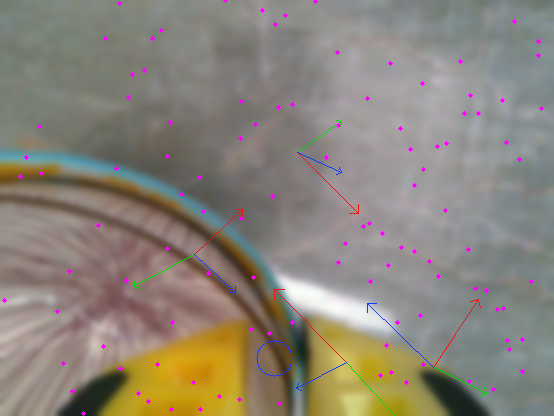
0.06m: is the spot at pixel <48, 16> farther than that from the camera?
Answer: yes
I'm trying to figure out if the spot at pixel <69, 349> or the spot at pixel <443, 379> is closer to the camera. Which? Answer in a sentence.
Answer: It looks like the spot at pixel <443, 379> is nearer.
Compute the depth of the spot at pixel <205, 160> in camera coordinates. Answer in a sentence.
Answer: The depth is 0.127m.
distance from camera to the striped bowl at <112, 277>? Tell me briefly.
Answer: Looks like 0.124m.
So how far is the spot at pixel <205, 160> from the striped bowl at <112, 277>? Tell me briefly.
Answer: 0.055m or so.
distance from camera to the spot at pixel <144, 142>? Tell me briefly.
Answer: Around 0.123m.
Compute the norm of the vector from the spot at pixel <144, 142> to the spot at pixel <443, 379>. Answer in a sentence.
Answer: It's about 0.113m.
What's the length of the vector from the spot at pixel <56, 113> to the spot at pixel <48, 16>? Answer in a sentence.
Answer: I get 0.030m.
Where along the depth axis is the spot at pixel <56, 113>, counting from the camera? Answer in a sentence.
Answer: Its depth is about 0.118m.
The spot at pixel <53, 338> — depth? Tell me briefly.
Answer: About 0.123m from the camera.
